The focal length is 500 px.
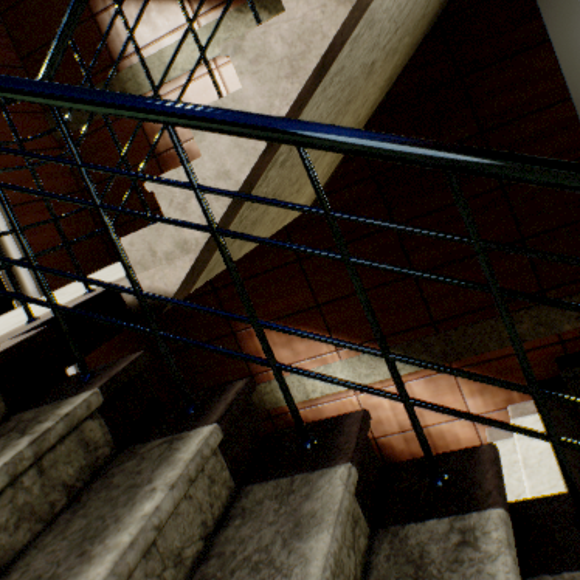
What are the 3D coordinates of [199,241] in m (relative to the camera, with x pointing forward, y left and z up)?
(2.09, 0.37, 0.22)

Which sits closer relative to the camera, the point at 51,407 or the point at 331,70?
the point at 51,407

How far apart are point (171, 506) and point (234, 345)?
4383 millimetres

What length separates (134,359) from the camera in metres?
1.53

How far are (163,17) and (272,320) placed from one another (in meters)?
3.16

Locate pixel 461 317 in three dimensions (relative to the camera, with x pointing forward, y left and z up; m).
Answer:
(4.64, -1.60, -0.22)

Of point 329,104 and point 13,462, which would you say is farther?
point 329,104

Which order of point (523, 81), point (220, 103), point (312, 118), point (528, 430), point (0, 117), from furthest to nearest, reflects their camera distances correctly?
point (0, 117) > point (523, 81) > point (312, 118) > point (220, 103) > point (528, 430)

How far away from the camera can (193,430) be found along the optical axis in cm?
133

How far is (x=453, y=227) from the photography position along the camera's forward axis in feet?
14.3

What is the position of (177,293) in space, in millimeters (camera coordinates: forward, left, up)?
(2261, 492, 5)

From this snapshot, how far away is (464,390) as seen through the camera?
16.0ft

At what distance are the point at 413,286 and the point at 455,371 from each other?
3559 millimetres

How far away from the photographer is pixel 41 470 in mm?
1222

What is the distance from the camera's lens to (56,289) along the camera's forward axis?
480cm

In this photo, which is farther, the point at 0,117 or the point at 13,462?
the point at 0,117

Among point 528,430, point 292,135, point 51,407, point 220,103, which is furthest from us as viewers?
point 220,103

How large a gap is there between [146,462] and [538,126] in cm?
396

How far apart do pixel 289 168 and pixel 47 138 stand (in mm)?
3729

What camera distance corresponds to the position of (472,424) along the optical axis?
497 centimetres

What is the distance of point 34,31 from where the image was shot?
16.1 feet

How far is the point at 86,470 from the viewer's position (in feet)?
4.36

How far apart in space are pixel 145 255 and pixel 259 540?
54.2 inches
